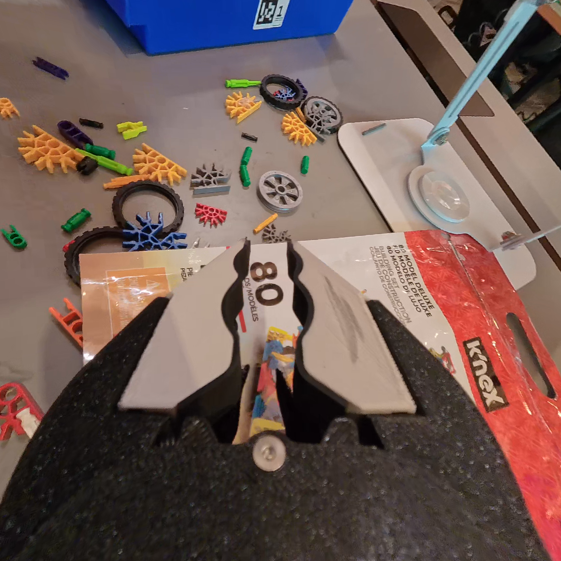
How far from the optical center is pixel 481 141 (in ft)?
1.29

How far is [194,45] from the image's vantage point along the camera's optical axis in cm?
26.0

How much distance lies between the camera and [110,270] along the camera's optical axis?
15.4cm

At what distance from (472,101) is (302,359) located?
549mm

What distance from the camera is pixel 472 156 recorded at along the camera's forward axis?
1.214 ft

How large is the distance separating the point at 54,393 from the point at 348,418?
0.492ft

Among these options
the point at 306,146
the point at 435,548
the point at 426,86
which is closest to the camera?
the point at 435,548

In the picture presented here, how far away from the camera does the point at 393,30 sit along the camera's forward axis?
0.45 m

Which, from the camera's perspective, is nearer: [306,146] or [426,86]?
[306,146]

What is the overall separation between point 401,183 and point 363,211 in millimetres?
67

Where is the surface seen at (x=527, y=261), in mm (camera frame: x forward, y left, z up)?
(313, -267, 20)

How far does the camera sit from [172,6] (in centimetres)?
21.9

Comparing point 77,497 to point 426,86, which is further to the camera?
point 426,86

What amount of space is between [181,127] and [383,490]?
0.26 meters

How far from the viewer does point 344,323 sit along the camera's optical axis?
87 millimetres

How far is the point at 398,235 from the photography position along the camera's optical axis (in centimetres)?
25.4

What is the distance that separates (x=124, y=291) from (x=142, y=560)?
13.6cm

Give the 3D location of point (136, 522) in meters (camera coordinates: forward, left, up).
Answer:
(0.043, 0.022, -0.037)

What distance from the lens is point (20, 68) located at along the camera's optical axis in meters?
0.20

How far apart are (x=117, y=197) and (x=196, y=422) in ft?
0.56

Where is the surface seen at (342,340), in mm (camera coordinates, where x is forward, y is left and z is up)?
(81, -17, -17)

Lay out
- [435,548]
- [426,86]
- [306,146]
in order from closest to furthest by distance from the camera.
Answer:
[435,548] → [306,146] → [426,86]
